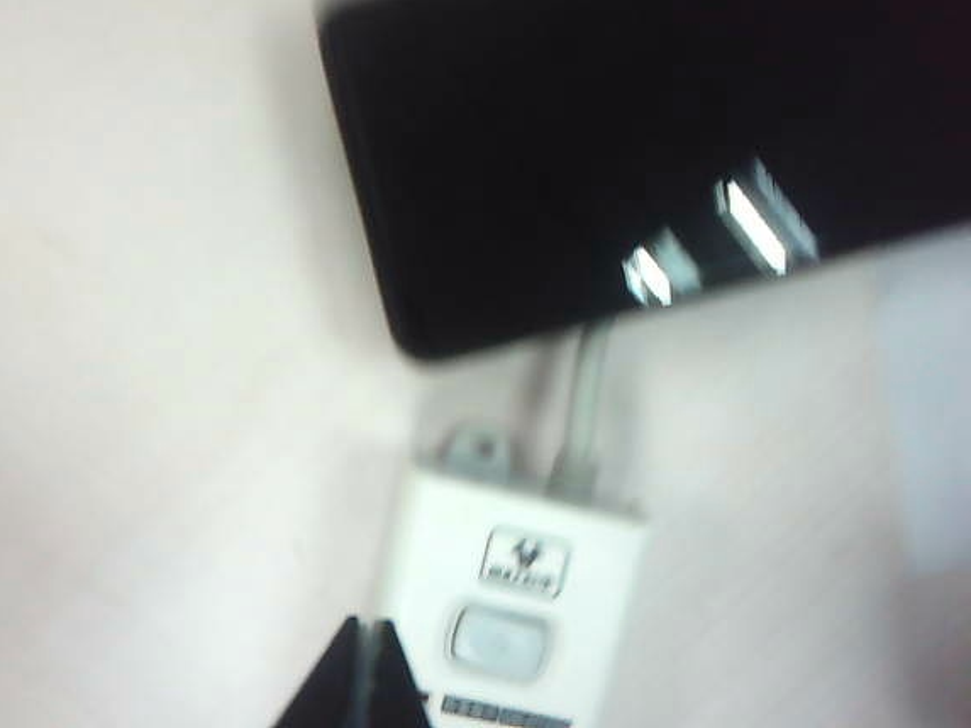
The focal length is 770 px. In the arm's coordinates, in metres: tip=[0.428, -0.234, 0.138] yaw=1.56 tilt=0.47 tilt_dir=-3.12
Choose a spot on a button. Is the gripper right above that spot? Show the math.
Button: at (493, 642)
Going straight down, the gripper lands at: (404, 485)
Offset right in the image ≈ 0.020 m
Offset up in the image ≈ -0.035 m
Image right, in the arm's axes = (cos(yaw), sin(yaw)) = (cos(1.56), sin(1.56)) = (0.011, 1.000)
Image up, in the arm's axes = (-sin(yaw), cos(yaw)) = (-1.000, 0.011)
Move = offset right × image right + offset up × image up = 0.020 × (0.011, 1.000) + (-0.035) × (-1.000, 0.011) = (0.035, 0.020) m
Target = tip + move = (0.428, -0.234) + (0.035, 0.020) = (0.463, -0.214) m
Length of the move = √(0.035² + 0.020²) = 0.040 m
Lined up (within 0.02 m)? 0.040 ≥ 0.02, so no
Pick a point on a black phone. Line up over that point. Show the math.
Black phone: at (558, 110)
Going straight down, the gripper lands at: (404, 485)
Offset right in the image ≈ 0.030 m
Offset up in the image ≈ 0.082 m
Image right, in the arm's axes = (cos(yaw), sin(yaw)) = (cos(1.56), sin(1.56)) = (0.011, 1.000)
Image up, in the arm's axes = (-sin(yaw), cos(yaw)) = (-1.000, 0.011)
Move = offset right × image right + offset up × image up = 0.030 × (0.011, 1.000) + 0.082 × (-1.000, 0.011) = (-0.082, 0.031) m
Target = tip + move = (0.428, -0.234) + (-0.082, 0.031) = (0.346, -0.203) m
Length of the move = √((-0.082)² + 0.031²) = 0.088 m
Lined up already (within 0.02 m)? 0.088 ≥ 0.02, so no
